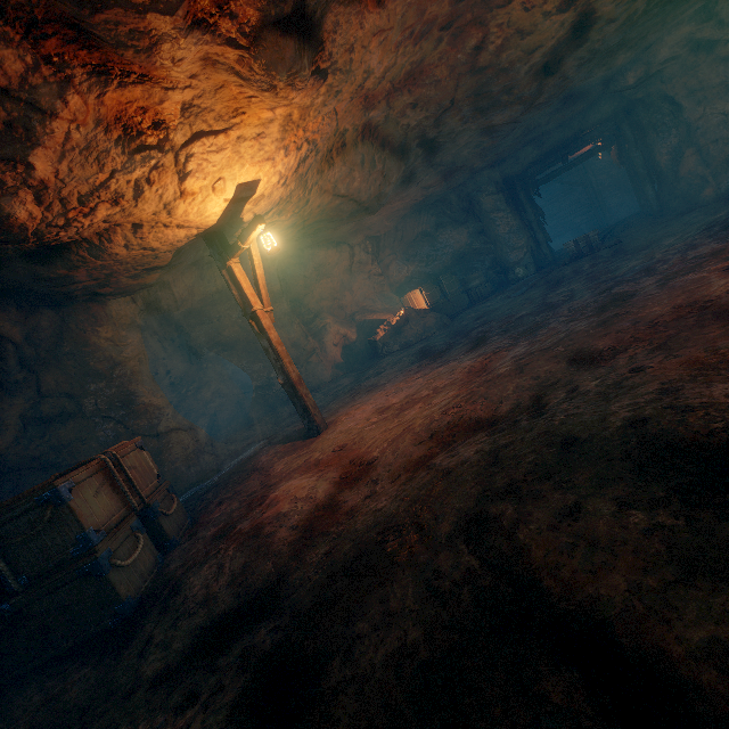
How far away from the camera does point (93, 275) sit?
22.4ft

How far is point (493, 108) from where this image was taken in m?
8.66

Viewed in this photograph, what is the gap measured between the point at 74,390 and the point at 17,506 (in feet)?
18.8

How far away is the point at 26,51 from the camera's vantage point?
300 cm

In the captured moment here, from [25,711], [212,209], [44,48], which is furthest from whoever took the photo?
[212,209]

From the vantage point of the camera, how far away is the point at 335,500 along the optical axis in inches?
173

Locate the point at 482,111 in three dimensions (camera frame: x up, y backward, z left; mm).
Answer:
(6013, -8648, -2797)

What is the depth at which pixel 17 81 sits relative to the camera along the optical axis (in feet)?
10.2

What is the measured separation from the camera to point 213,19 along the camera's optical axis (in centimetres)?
330

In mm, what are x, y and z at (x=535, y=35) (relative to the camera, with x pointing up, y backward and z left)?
(5998, -6652, -3129)

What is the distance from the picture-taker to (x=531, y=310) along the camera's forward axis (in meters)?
9.20

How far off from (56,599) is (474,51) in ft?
33.9

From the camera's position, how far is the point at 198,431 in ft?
32.8

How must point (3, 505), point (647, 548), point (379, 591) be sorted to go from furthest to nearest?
point (3, 505), point (379, 591), point (647, 548)

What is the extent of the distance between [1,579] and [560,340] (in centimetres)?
758

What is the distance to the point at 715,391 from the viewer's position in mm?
2748

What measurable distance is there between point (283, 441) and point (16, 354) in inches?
221

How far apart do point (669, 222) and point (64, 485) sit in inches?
641

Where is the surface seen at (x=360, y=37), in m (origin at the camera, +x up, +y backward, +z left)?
(4.51, -5.02, 0.05)

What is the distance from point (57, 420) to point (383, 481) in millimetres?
8345

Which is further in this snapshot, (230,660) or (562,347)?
(562,347)

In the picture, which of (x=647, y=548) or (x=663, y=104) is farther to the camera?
(x=663, y=104)

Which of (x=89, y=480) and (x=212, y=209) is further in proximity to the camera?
(x=212, y=209)
